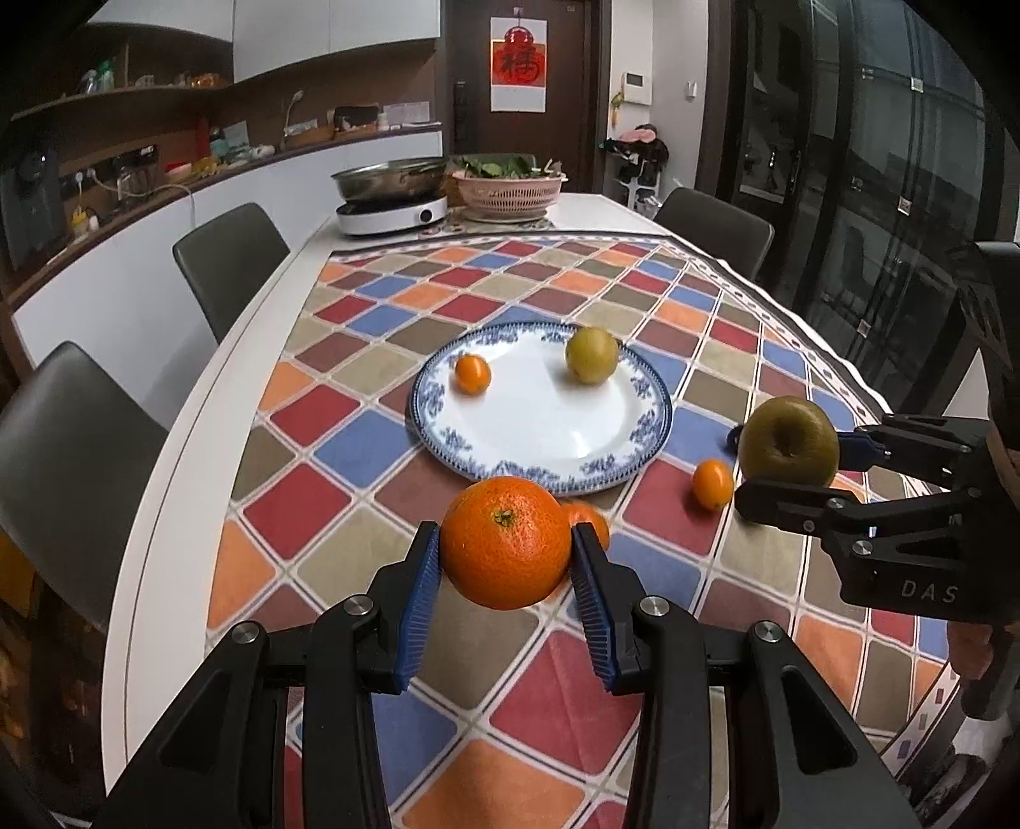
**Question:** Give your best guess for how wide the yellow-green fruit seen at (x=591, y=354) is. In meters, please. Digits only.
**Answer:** 0.048

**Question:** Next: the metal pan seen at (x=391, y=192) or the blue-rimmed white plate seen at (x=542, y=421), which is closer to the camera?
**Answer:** blue-rimmed white plate

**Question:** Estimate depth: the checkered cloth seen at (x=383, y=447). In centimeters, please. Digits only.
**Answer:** 29.5

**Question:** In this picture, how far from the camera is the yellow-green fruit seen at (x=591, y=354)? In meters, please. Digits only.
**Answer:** 0.321

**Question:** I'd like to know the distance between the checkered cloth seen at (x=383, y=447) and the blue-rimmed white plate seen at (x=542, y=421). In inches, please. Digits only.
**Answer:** 5.0

